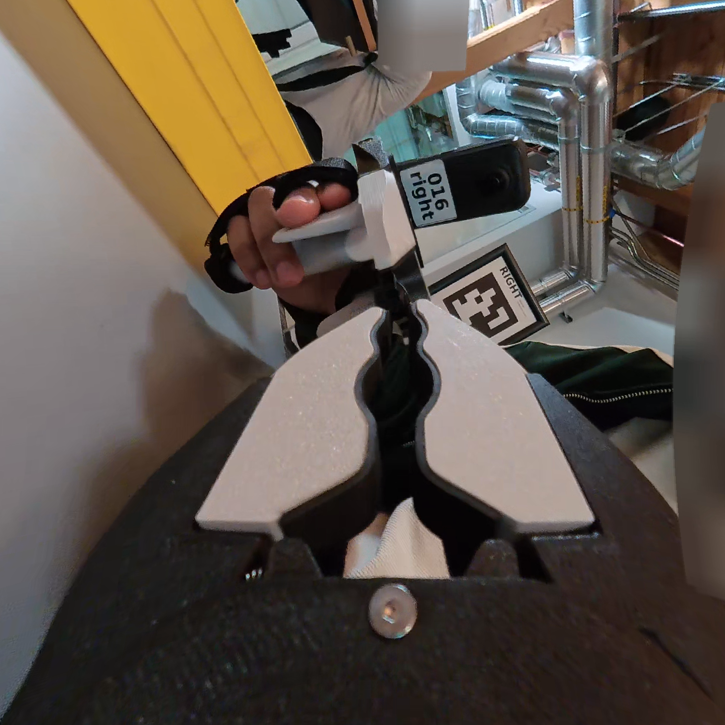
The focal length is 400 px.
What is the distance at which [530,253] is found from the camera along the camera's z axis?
10.822 feet

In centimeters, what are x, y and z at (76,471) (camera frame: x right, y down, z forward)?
(-7.9, 3.0, 12.3)

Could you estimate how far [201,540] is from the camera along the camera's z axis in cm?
6.6

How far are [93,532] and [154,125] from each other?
0.333 metres

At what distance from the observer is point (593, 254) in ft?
9.419

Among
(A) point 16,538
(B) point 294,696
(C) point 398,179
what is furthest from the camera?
(C) point 398,179

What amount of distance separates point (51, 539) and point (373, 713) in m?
0.099

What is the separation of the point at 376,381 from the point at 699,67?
12.151 feet

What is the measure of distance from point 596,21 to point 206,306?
3.048 meters

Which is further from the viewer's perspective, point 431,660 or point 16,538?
point 16,538

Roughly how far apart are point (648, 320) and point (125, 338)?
349.4 cm

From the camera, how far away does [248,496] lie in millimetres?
72

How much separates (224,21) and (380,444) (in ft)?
1.229

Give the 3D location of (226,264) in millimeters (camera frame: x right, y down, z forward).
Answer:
(-81, -61, 249)

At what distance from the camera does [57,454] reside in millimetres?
120

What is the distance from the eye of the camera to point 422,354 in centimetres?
10.0

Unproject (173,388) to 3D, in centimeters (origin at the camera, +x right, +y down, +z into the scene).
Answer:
(-8.2, 1.0, 18.7)

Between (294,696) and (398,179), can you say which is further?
(398,179)

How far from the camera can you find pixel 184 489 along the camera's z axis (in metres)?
0.074

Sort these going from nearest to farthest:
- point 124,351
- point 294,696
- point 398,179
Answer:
point 294,696
point 124,351
point 398,179

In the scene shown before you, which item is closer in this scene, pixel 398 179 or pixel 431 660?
pixel 431 660

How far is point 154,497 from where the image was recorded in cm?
7.3

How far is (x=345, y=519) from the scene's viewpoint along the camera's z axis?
74 mm
